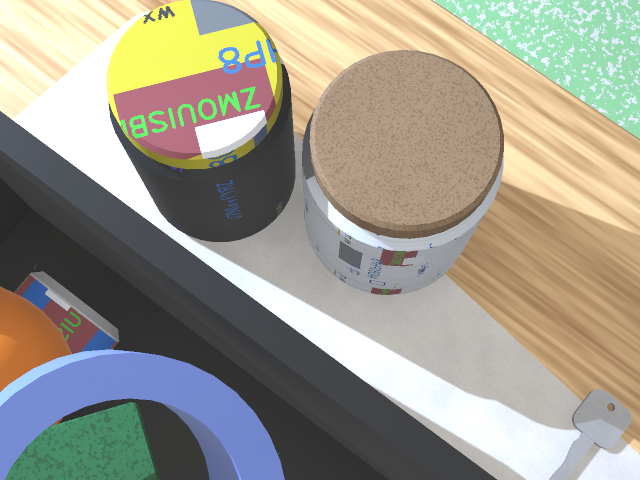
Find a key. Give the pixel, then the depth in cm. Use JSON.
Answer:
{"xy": [594, 428], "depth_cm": 44.1}

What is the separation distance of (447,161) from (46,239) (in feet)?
0.732

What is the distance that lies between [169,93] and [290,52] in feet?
0.499

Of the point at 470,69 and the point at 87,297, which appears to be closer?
the point at 87,297

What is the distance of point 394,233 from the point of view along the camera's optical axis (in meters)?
0.360

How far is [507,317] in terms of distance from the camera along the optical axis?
460 mm

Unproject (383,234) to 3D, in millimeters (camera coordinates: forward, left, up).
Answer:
(364, -26, 2)

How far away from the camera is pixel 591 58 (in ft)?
3.870

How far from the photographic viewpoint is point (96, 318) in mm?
410

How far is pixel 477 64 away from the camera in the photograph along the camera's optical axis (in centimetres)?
49.8

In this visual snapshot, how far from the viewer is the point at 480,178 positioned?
359 millimetres

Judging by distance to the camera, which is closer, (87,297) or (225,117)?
(225,117)

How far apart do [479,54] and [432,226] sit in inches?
7.11

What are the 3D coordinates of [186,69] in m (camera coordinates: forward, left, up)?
(0.364, 0.055, 0.070)

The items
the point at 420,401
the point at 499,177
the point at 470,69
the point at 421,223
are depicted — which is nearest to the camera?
the point at 421,223

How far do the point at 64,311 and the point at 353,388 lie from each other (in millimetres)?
176

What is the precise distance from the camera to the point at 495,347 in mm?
455

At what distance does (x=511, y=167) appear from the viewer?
0.482 m
